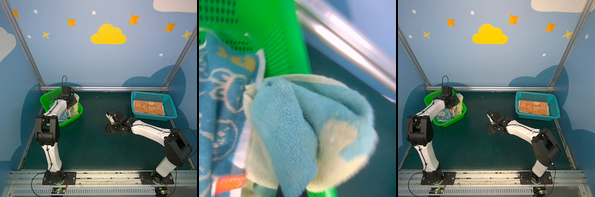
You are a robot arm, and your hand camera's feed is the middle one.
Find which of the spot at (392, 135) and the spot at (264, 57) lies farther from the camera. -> spot at (392, 135)
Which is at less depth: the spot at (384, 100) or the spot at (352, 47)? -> spot at (352, 47)
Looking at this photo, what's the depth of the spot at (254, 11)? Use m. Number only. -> 0.164
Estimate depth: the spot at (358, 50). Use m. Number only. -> 0.207
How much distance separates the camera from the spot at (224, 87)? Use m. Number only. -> 0.144
